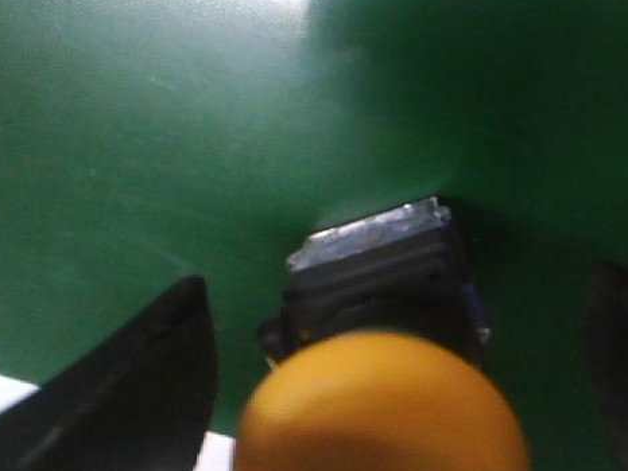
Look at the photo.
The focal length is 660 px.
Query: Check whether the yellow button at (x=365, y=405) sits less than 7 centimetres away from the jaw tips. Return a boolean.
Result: True
